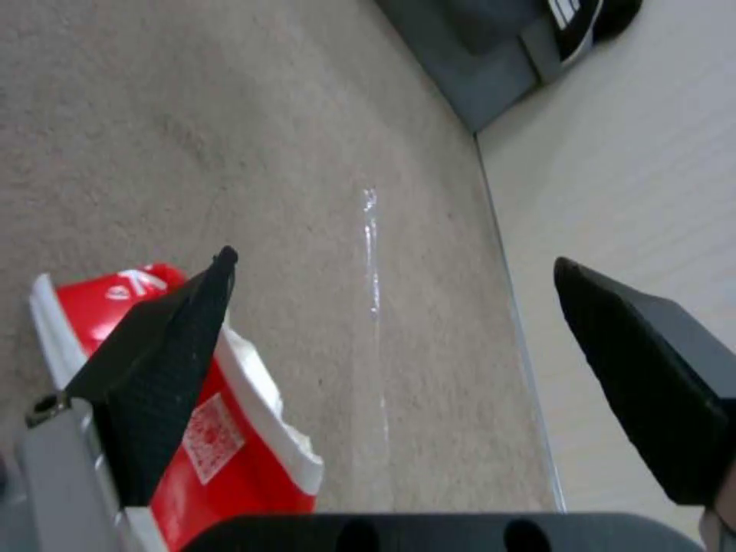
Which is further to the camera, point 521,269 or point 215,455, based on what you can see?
point 521,269

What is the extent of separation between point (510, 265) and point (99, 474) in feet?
2.548

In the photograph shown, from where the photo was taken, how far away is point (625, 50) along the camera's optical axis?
690 mm

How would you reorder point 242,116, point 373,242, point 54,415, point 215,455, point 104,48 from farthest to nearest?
point 373,242 → point 242,116 → point 104,48 → point 215,455 → point 54,415

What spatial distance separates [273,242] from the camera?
1.054ft

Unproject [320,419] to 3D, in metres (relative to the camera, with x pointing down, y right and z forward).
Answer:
(0.085, -0.040, 0.300)

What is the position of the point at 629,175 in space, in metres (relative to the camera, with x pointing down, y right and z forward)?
(-0.125, 0.428, 0.623)

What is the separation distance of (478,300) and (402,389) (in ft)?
0.969

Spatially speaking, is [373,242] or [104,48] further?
[373,242]

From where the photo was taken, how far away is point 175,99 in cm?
29.0

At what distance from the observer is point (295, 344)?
0.305 metres

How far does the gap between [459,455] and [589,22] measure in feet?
2.049

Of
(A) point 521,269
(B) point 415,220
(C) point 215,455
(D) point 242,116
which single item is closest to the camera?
(C) point 215,455

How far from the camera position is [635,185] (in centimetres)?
61.3

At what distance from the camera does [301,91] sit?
43.0 cm

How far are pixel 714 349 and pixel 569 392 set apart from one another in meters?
0.600

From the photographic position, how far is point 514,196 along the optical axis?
79.5 centimetres

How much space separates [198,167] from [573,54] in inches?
28.89

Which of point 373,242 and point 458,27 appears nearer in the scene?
point 373,242

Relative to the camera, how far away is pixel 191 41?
323 mm

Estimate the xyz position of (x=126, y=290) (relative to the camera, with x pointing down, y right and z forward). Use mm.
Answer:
(6, -133, 204)

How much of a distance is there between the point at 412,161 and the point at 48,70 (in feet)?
1.528

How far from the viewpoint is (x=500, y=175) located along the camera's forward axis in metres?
0.836
